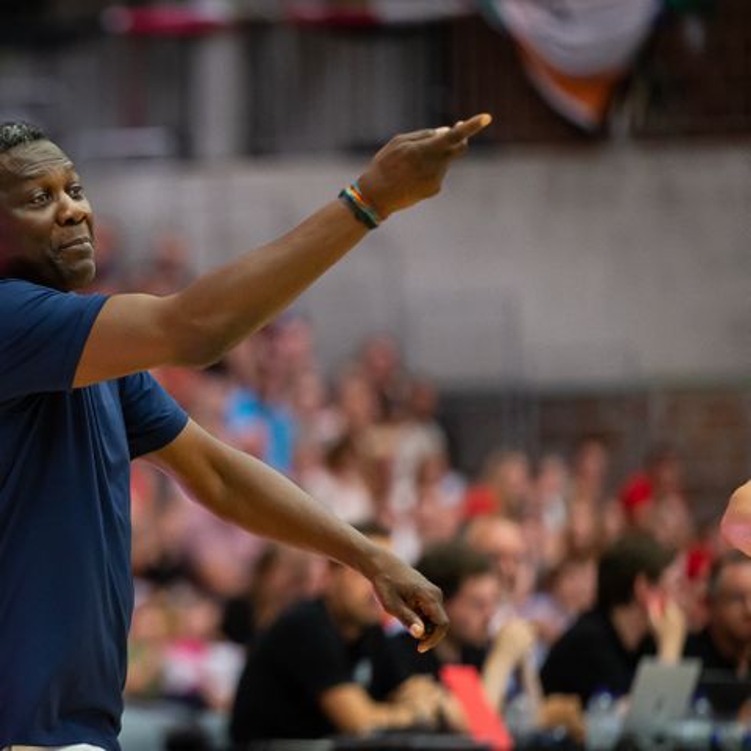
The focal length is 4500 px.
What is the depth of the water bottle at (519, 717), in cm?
1687.5
